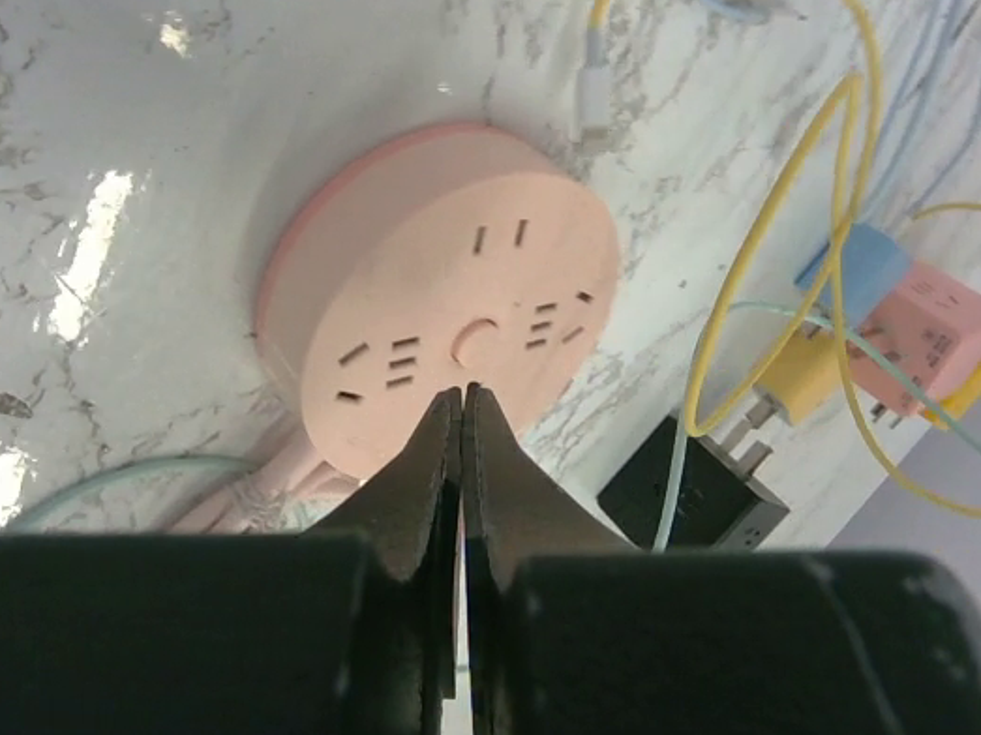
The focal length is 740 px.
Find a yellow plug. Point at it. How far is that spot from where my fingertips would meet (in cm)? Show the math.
Where the fingertips would meet: pixel (461, 404), depth ≈ 14.9 cm
Yellow plug: pixel (799, 383), depth ≈ 37.9 cm
Forward = object depth - fingertip depth = 37.9 - 14.9 = 23.0 cm
Right of the fingertips ≈ 17.2 cm
Down from the fingertips ≈ 1.8 cm
Straight-line distance = sqrt(forward^2 + right^2 + down^2) = sqrt(23.0^2 + 17.2^2 + 1.8^2) = 28.8 cm
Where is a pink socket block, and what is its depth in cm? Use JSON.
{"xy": [933, 327], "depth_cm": 37.8}
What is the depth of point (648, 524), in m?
0.36
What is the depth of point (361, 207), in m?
0.17
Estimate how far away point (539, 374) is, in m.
0.22
